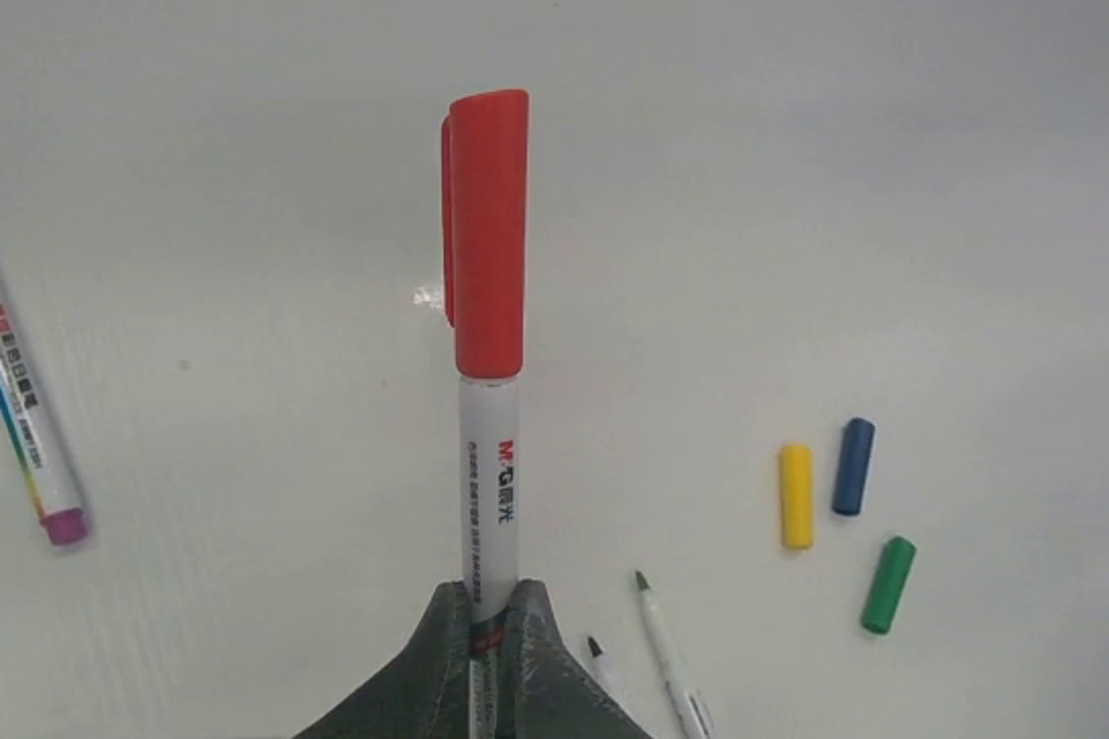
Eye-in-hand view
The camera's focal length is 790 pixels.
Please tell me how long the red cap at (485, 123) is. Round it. 4 cm
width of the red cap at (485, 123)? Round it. 1 cm
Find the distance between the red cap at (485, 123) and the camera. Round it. 11 cm
